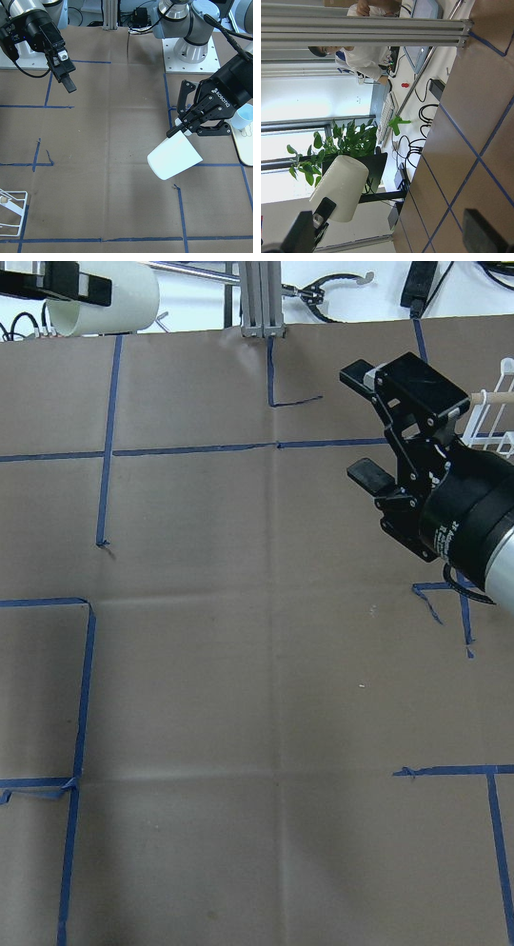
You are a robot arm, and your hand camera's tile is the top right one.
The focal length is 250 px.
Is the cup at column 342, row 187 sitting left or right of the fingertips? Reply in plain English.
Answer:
Horizontally, the cup at column 342, row 187 is offset from the gripper to the left.
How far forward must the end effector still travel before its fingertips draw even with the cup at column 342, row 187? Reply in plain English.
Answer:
Along the gripper's pointing direction, the cup at column 342, row 187 lies ahead of the fingertips by 192 mm.
